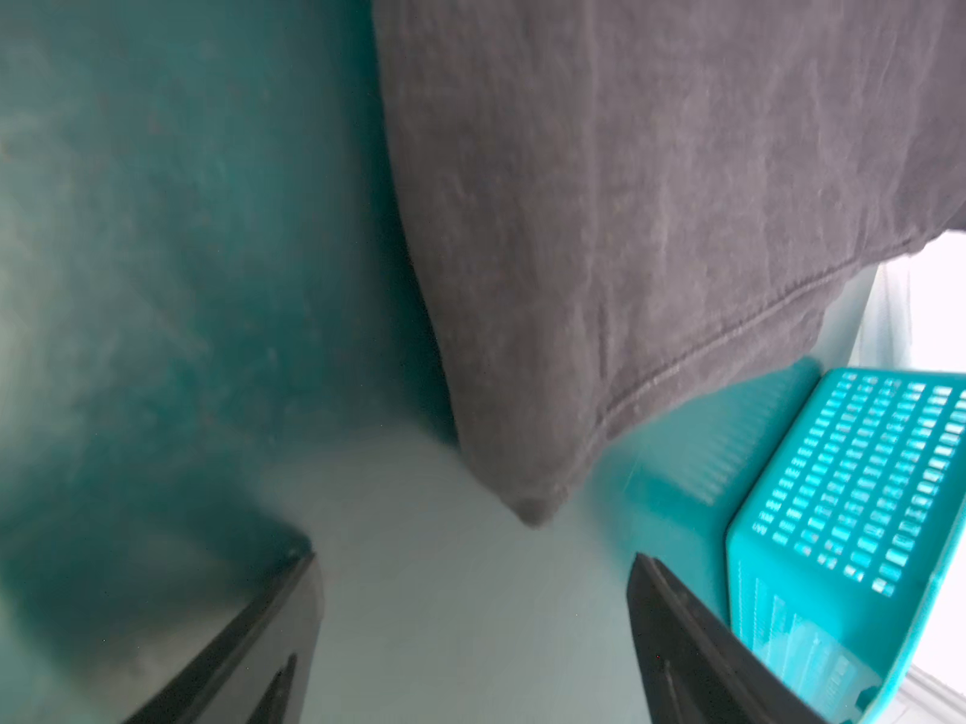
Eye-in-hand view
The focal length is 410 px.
How far sideways must you move the gripper to be aligned with the teal basket near x=857, y=489? (Unit: cm) Right: 27.5 cm.
Tell me the along-axis distance from the gripper's tips to the teal basket near x=857, y=489. (Unit: cm) Roughly 15.4 cm.
